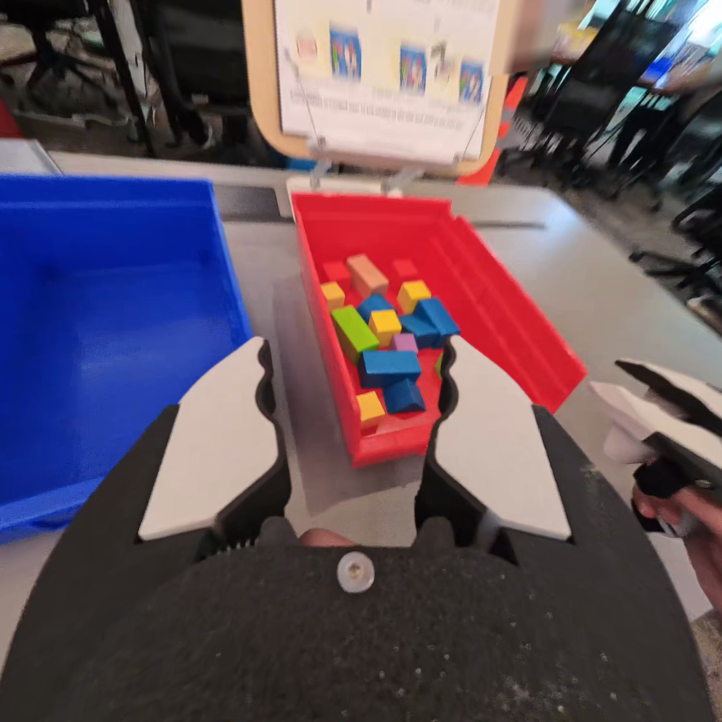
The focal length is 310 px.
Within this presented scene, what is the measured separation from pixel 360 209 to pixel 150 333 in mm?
279

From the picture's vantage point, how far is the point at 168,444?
7.6 cm

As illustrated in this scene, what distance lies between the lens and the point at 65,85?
1.936 metres

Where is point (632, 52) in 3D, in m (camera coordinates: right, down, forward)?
(1.712, -1.943, 1.929)

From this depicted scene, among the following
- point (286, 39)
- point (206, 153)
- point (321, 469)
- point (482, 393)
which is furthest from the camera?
point (206, 153)

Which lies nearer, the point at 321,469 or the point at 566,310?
the point at 321,469

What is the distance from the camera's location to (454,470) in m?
0.070

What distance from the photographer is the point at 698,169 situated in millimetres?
3074

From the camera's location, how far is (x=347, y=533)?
250 mm

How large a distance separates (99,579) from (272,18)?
48.4 cm

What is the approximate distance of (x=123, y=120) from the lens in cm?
197.2

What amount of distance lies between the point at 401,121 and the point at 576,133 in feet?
9.600

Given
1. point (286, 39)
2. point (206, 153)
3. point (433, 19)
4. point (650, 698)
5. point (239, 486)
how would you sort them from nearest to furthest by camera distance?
point (650, 698)
point (239, 486)
point (286, 39)
point (433, 19)
point (206, 153)

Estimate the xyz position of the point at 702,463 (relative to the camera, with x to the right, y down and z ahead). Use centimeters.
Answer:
(22.3, 6.7, 20.0)

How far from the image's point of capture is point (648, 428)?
22.2cm

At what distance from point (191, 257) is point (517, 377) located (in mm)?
411

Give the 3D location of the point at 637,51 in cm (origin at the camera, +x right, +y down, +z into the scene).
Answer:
(174.1, -194.7, 192.3)

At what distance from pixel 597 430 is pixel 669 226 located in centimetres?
359.7

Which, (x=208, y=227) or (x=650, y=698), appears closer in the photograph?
(x=650, y=698)

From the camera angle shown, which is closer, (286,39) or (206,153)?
(286,39)

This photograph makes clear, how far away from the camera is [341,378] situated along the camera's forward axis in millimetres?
231

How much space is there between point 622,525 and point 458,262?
0.382m

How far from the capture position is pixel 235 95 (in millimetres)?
1351
